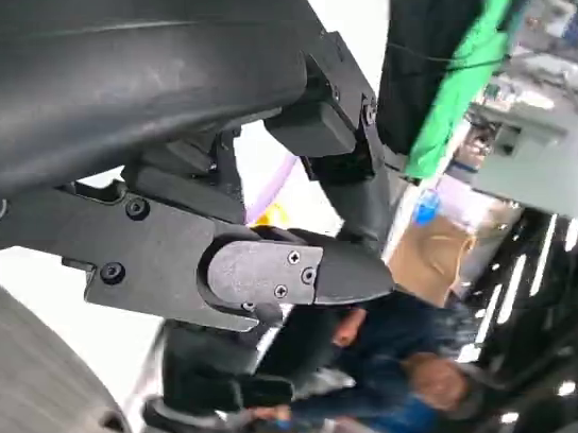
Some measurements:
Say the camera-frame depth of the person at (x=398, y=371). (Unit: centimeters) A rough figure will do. 158
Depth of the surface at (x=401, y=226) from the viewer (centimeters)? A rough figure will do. 131
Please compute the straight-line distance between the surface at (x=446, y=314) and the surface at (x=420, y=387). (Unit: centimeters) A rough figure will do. 33
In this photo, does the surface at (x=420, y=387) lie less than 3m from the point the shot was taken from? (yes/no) Yes
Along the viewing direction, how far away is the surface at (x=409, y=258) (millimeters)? 1439
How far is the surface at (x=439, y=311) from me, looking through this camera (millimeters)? 1660
